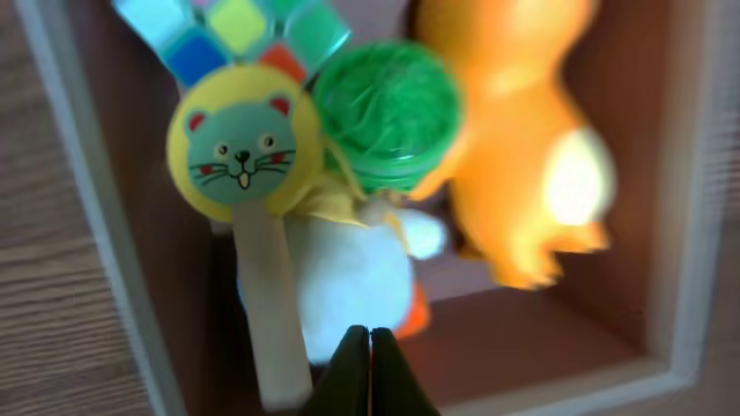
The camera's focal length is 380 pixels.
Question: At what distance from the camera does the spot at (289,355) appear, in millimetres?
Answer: Roughly 104 millimetres from the viewpoint.

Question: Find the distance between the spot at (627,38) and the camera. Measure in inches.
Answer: It's roughly 5.5 inches from the lens.

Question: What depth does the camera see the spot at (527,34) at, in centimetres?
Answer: Roughly 13.3 centimetres.

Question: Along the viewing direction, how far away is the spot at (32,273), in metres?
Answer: Depth: 0.190 metres.

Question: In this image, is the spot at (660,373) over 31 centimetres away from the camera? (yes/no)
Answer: No

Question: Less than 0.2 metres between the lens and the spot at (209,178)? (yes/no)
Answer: Yes

